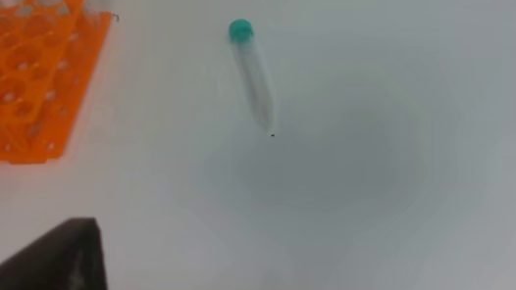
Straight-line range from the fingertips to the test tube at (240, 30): 417 mm.
